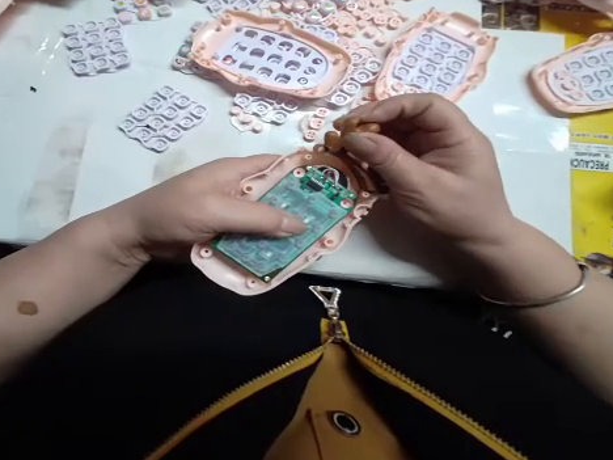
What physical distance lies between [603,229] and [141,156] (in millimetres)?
328

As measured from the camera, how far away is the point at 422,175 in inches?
8.97

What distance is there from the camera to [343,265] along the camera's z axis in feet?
1.009

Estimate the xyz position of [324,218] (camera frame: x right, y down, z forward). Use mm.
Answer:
(9, -10, 247)

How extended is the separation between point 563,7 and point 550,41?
0.044 m

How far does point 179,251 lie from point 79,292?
0.206 feet

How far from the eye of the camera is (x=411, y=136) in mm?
256

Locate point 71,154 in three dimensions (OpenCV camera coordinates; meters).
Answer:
(-0.168, -0.069, 0.270)

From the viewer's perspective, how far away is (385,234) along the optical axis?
0.984 feet

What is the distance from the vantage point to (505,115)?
31.6 centimetres

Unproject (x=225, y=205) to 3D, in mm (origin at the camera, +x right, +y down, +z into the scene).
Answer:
(-42, -16, 212)

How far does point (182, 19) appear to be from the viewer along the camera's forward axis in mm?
271

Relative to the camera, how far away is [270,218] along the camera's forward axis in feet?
0.736

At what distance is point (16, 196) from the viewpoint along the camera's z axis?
0.268m

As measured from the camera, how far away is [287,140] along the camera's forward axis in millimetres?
290

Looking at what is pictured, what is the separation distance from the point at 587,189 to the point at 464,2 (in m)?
0.202
